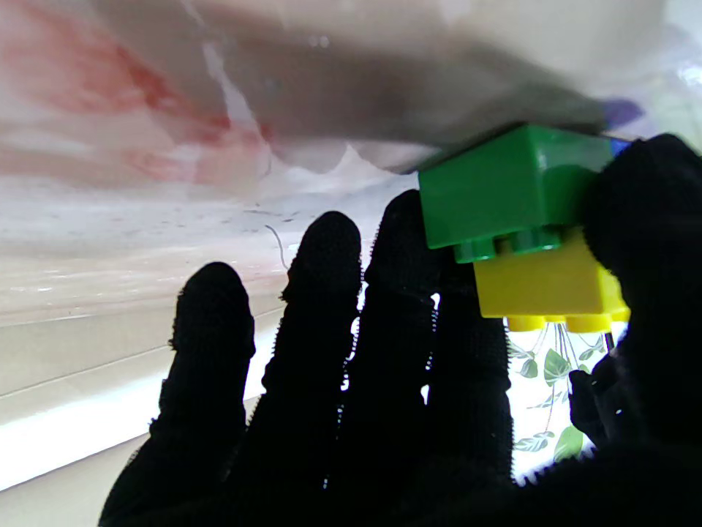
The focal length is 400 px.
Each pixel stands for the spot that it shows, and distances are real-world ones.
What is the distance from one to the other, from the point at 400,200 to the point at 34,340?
431 millimetres

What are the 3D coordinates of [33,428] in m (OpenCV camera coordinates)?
(-0.291, 0.151, 0.373)

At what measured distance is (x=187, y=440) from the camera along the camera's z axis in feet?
0.321

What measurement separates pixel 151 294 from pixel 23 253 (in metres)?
0.199

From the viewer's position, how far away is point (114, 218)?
10.3 centimetres

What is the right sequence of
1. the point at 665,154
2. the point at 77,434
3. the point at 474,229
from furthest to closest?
the point at 77,434
the point at 474,229
the point at 665,154

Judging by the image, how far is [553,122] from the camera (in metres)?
0.079

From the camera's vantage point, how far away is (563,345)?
0.840 metres

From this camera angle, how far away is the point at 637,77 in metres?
0.065

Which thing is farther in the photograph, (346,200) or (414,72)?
(346,200)

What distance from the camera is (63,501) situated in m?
0.374

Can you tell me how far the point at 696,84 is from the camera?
0.230 ft

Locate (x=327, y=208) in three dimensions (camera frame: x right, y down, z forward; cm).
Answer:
(-0.7, -1.7, 12.1)

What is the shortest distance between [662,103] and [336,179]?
70 millimetres

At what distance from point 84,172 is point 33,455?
0.427 metres

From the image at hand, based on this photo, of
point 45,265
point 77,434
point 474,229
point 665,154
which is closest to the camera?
point 665,154

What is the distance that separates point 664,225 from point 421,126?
0.138ft

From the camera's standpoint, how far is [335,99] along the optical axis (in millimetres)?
59

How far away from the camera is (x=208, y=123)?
2.42 inches

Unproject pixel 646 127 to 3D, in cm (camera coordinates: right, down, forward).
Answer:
(6.8, -3.1, 8.9)

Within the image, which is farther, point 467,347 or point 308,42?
point 467,347

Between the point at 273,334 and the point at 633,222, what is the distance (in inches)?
19.18

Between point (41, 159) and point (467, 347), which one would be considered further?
point (467, 347)
